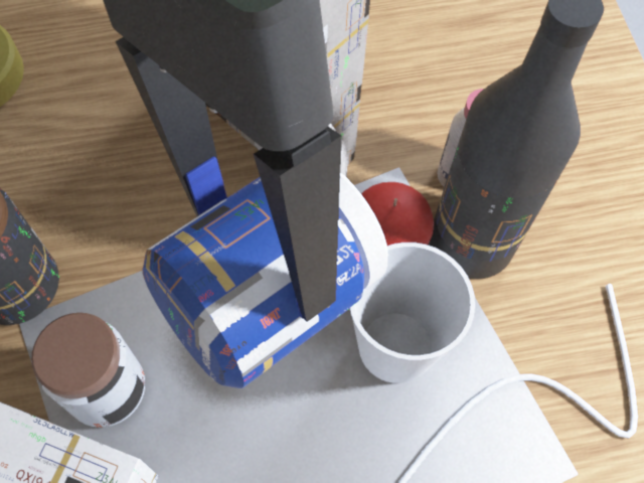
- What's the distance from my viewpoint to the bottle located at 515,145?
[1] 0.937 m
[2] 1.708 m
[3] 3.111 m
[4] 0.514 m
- [4]
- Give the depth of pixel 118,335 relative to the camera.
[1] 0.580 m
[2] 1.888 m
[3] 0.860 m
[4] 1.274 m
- [1]
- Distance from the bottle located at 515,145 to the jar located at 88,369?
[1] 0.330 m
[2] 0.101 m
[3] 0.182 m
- [1]
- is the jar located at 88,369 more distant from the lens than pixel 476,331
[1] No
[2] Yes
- [1]
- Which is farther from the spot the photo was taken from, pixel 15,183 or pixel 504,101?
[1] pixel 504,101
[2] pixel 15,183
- [2]
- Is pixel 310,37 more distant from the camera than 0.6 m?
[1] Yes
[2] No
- [2]
